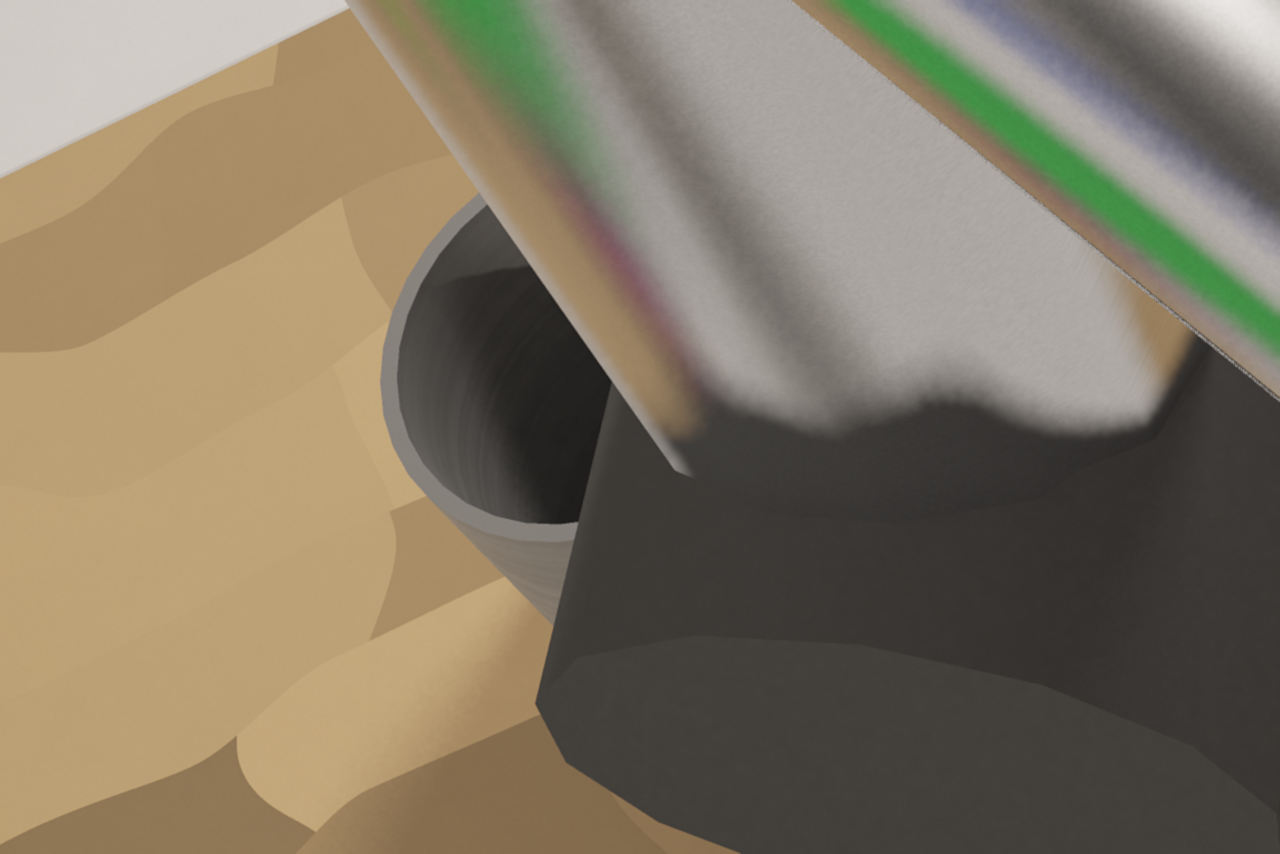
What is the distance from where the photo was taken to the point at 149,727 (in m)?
0.778

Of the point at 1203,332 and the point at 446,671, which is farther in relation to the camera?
the point at 446,671

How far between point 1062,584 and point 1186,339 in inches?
1.42

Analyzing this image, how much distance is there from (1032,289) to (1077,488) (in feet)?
0.138

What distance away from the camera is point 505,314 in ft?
2.336

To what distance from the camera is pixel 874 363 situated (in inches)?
18.80

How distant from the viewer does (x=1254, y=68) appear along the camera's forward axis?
0.984ft

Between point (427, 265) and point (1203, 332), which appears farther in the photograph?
point (427, 265)

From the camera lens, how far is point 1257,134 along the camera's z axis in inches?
11.93

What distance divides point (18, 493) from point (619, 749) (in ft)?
0.922

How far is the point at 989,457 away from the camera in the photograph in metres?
0.502

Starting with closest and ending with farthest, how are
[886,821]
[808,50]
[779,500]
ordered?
[808,50] < [779,500] < [886,821]

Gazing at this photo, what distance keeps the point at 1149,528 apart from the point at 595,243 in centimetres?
9.6

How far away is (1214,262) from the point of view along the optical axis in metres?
0.314

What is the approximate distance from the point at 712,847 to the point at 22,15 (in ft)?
0.849

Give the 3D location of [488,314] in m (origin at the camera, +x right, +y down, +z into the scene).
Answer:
(-0.026, -0.019, 0.709)

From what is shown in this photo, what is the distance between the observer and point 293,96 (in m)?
0.833

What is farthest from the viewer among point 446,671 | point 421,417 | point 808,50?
point 446,671

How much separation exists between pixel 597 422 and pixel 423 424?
6.3cm

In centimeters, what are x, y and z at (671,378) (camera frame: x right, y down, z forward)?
(0.4, -0.6, 48.6)

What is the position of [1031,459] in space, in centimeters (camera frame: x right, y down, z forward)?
(4.7, 0.4, 50.6)

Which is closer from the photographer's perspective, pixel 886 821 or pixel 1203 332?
pixel 1203 332

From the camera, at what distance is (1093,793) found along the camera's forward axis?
536mm
